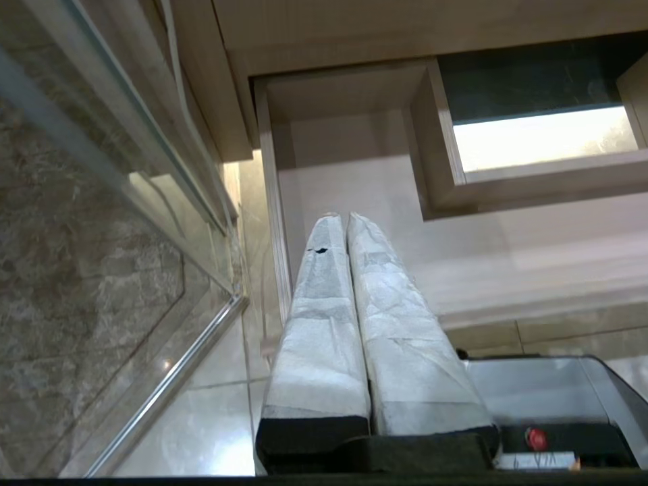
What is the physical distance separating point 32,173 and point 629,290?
1.13m

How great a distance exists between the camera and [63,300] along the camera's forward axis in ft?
2.87

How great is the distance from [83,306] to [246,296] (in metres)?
0.33

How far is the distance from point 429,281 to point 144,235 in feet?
1.86

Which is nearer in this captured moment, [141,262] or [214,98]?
[214,98]

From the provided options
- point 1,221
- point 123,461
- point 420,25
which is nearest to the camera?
point 420,25

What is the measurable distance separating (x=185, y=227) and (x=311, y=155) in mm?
284

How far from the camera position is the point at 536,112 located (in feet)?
2.79

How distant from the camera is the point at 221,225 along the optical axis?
2.837 ft

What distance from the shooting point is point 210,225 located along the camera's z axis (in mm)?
760

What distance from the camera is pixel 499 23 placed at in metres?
0.59

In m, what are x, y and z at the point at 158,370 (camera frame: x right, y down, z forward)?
(-0.329, 0.251, 0.842)

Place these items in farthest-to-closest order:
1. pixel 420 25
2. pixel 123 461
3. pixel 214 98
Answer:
1. pixel 123 461
2. pixel 214 98
3. pixel 420 25

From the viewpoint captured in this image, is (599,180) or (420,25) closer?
(420,25)

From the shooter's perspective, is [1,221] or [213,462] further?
[1,221]

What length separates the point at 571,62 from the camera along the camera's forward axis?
88.5 cm

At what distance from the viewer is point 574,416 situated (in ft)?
2.23

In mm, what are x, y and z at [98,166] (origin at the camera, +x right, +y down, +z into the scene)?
(-177, -59, 333)

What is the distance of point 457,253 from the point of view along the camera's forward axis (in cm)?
72.5

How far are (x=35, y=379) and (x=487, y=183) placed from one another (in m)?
0.90

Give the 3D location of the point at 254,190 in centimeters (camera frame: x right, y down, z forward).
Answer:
(-16.7, -12.1, 100.9)

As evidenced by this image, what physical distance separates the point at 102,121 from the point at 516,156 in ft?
2.29

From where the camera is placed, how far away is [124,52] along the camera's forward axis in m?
0.43
